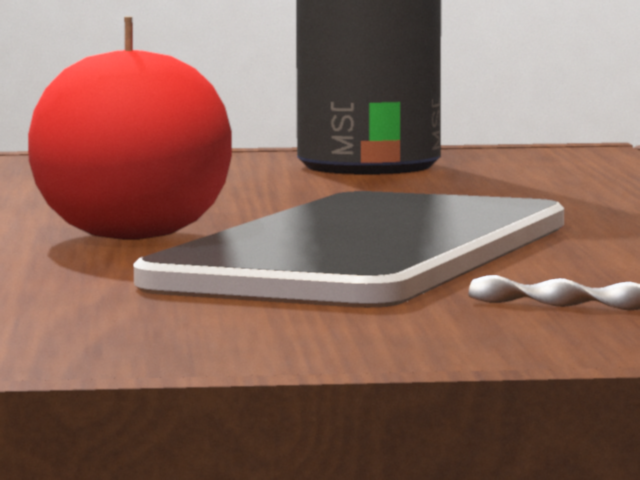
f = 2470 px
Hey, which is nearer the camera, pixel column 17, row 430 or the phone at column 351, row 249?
Pixel column 17, row 430
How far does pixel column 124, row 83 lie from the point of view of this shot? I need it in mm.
710 mm
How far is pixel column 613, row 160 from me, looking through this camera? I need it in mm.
928 mm
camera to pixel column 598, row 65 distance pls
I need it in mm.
3735 mm
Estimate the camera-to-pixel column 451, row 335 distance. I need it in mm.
582 mm
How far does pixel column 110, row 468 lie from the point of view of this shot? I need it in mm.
524 mm
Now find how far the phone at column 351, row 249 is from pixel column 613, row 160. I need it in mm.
288 mm
